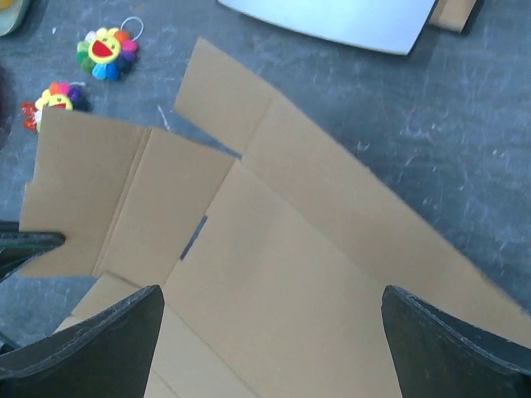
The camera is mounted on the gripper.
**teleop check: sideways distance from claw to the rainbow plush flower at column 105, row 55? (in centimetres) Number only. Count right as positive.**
-19.8

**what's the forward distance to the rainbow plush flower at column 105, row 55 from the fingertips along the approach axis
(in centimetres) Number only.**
38.7

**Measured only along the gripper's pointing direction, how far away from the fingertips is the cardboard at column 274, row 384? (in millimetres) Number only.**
58

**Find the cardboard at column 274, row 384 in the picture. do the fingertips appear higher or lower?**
higher

